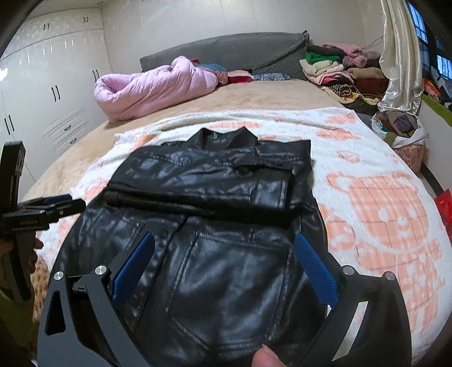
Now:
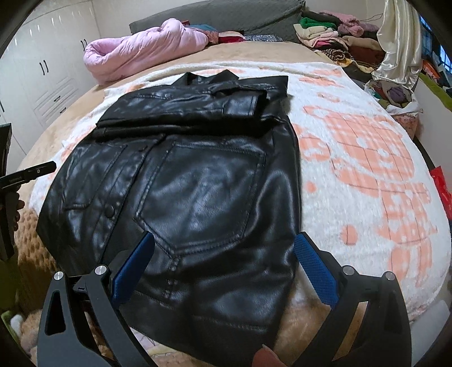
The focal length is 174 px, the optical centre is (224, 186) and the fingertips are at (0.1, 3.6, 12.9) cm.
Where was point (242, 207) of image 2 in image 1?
[273, 313]
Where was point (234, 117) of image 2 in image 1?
[263, 208]
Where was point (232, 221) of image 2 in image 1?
[264, 326]
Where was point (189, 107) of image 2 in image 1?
[212, 187]
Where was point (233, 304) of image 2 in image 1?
out of view
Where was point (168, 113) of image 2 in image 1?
[188, 193]
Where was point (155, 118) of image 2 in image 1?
[174, 197]
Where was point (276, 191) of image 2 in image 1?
[306, 297]
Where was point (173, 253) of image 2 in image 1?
[208, 349]
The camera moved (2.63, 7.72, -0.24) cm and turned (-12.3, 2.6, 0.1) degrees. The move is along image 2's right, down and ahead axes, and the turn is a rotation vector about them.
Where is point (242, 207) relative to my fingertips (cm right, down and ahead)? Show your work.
Same point in image 1: (273, 313)
Lens distortion: too large to triangulate
Estimated depth: about 17.1 cm
Right of the camera = (x - centre x) * depth / focal length = (242 - 224) * 17.1 / 174 = 1.8 cm
Down from the camera = (y - centre y) * depth / focal length = (207 - 186) * 17.1 / 174 = 2.1 cm
From the fingertips = (right, down, depth) - fingertips = (1.8, 2.1, 17.1) - (0.1, 3.6, 12.9) = (1.7, -1.5, 4.2) cm
Between the fingers? no
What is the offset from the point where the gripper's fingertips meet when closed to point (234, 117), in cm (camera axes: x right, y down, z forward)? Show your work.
Same point in image 1: (263, 208)
Lens distortion: too large to triangulate
Estimated depth: about 23.3 cm
Right of the camera: about 1.4 cm
Down from the camera: about -9.9 cm
From the fingertips = (right, down, depth) - fingertips = (1.4, -9.9, 23.3) - (0.1, 3.6, 12.9) = (1.3, -13.5, 10.4) cm
Between the fingers? no
